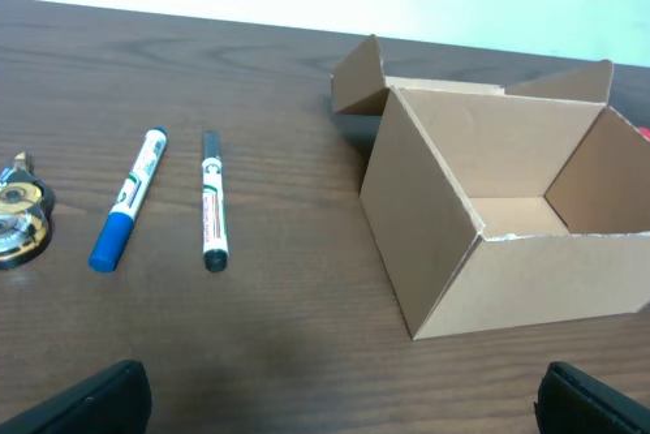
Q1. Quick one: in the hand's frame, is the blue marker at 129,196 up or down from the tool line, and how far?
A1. You'd move 0.028 m down.

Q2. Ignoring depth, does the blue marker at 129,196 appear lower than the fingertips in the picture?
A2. No.

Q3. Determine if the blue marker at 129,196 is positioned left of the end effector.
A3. yes

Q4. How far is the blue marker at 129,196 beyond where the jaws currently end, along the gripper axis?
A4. Still 0.193 m.

